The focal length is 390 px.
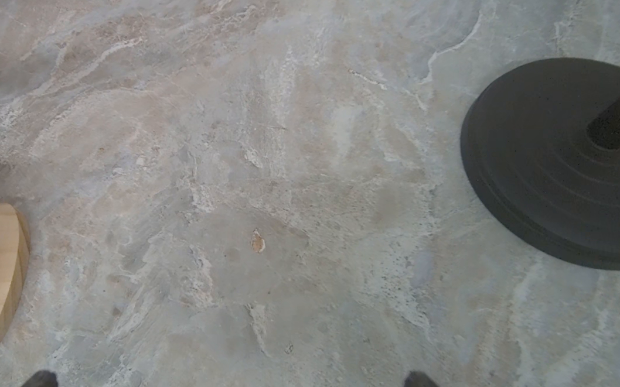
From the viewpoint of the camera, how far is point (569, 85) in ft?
0.83

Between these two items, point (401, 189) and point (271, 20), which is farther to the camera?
point (271, 20)

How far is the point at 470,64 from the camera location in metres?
0.28

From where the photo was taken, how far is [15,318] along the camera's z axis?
202 millimetres

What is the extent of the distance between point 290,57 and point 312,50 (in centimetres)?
1.6

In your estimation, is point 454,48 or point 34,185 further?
point 454,48

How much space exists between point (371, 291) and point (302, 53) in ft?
0.51

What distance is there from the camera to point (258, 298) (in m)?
0.22

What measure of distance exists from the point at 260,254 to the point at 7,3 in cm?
30.9

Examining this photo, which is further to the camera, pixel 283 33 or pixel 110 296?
pixel 283 33

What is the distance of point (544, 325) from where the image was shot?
0.22m

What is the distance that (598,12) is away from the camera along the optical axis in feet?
0.97

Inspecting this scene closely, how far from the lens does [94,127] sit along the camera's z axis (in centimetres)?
24.9

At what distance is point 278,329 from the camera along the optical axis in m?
0.21

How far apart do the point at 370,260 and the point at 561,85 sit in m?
0.14

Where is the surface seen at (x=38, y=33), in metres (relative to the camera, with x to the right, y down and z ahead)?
(-0.223, -0.123, 0.279)

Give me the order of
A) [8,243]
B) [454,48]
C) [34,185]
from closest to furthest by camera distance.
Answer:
[8,243], [34,185], [454,48]

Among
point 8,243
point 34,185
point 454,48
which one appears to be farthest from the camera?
point 454,48

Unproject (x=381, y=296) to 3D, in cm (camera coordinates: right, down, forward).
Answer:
(3.4, 4.9, 22.2)

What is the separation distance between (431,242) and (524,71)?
4.39 inches

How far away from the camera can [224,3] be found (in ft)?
0.97

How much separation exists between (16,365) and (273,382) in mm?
141

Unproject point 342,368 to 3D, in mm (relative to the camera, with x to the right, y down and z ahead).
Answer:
(13, 80, 208)
